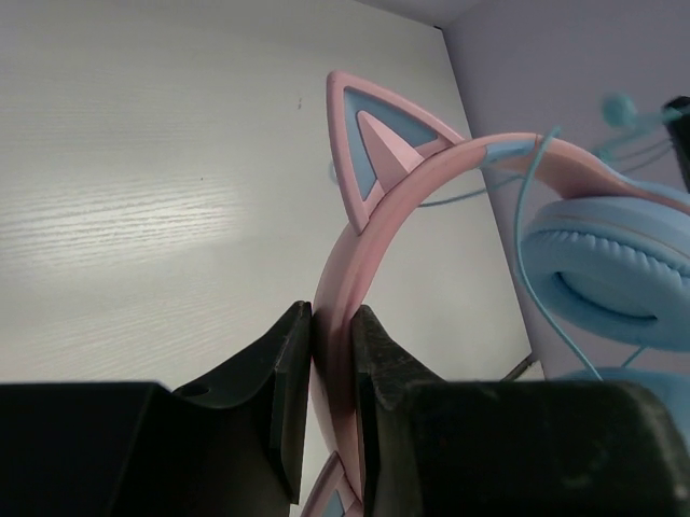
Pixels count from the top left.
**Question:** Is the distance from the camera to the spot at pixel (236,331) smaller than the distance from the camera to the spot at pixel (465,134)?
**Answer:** Yes

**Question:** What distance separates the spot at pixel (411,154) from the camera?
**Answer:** ~14.4 centimetres

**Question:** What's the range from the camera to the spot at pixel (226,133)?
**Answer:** ~47.3 centimetres

